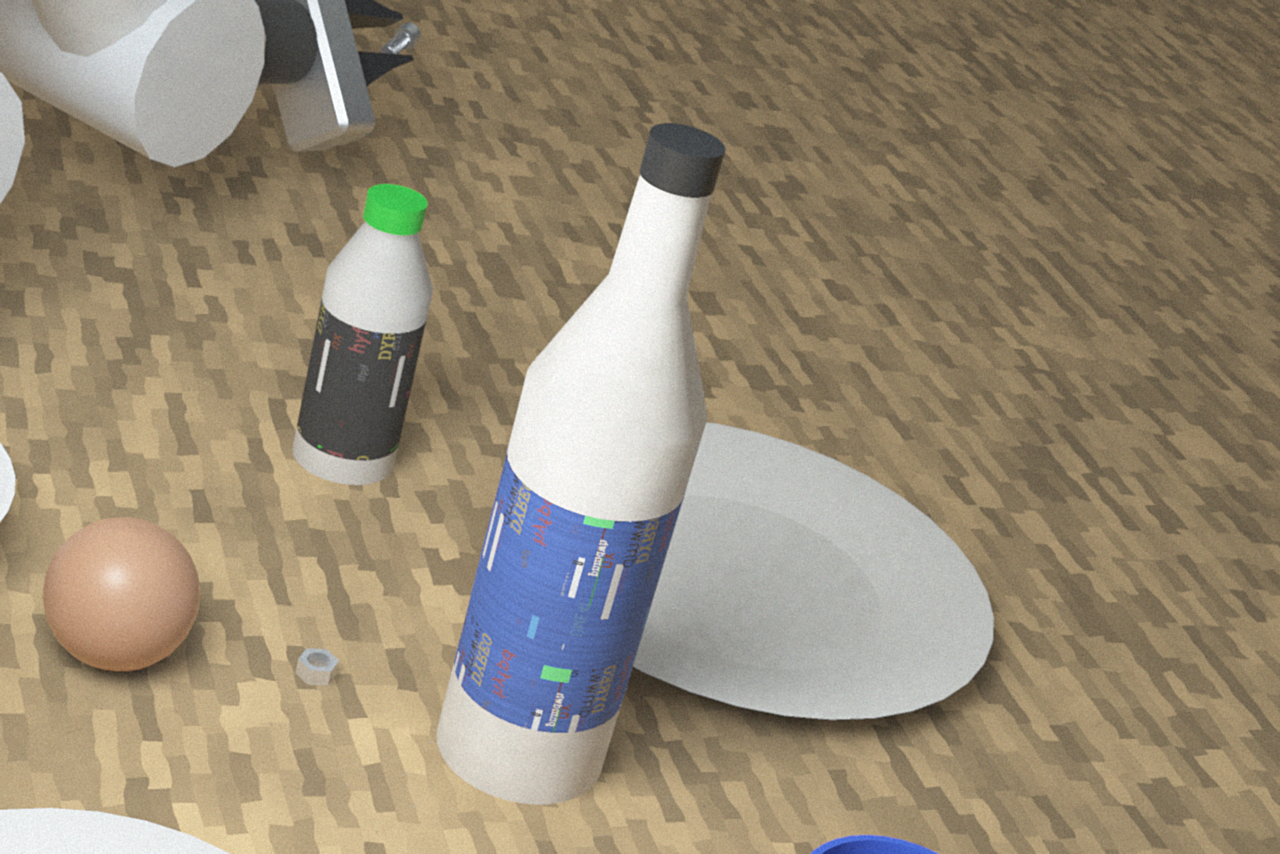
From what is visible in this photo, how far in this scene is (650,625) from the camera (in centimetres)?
108.6

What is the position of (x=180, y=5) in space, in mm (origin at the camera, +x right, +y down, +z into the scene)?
(-250, -229, 1195)

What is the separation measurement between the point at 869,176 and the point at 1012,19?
0.529 m

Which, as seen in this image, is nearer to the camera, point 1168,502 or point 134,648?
point 134,648

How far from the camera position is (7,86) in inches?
42.20

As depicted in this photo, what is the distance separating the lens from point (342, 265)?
3.580 ft

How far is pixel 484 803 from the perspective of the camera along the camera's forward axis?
0.947m

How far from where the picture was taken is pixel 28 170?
135.3 centimetres

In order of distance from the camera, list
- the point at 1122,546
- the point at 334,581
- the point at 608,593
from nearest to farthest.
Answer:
the point at 608,593 < the point at 334,581 < the point at 1122,546

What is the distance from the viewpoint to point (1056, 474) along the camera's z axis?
4.397ft

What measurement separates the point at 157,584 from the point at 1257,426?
2.704ft

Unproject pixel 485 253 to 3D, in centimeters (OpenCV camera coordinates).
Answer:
(-9.9, -11.1, 140.9)

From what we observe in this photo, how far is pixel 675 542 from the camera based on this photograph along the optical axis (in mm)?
1158

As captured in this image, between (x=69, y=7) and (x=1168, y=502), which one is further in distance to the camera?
(x=1168, y=502)

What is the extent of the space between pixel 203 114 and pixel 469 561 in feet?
1.079

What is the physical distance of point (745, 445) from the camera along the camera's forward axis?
1.242 metres

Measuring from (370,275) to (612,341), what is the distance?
0.846 ft
